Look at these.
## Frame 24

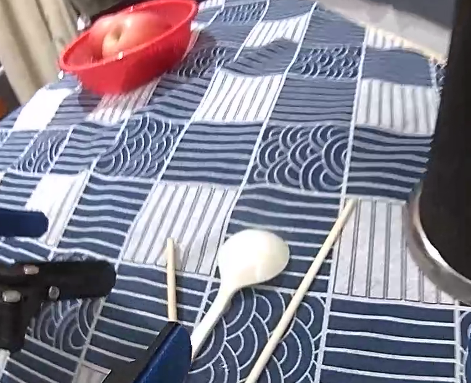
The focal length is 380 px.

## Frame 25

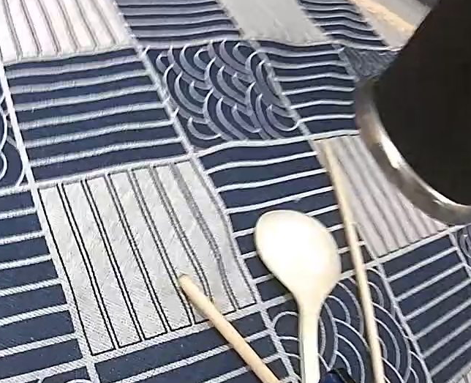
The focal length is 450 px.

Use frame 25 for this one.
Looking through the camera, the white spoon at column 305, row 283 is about 0.186 metres away.
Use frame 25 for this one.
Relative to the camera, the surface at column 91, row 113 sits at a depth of 0.200 metres.
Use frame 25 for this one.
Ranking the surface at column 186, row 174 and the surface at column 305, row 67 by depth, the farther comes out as the surface at column 305, row 67.
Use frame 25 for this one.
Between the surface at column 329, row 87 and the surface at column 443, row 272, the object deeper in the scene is the surface at column 329, row 87.
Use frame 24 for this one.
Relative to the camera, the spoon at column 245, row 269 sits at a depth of 0.221 metres.
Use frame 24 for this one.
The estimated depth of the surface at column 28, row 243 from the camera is 0.296 metres.
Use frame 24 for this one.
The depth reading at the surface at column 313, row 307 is 0.204 metres.
